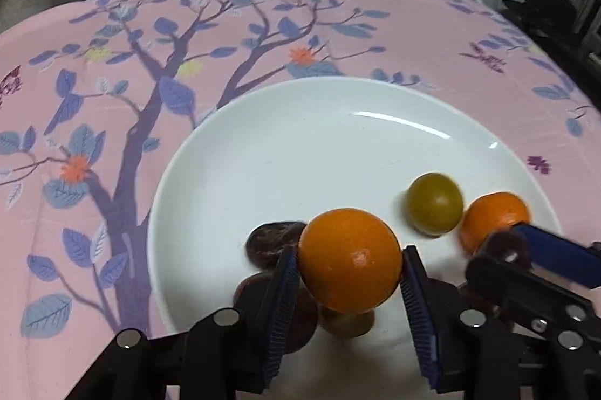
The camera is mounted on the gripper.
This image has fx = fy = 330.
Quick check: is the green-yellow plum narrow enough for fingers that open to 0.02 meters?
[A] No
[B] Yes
[A]

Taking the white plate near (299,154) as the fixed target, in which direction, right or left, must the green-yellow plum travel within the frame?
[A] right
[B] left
[B]

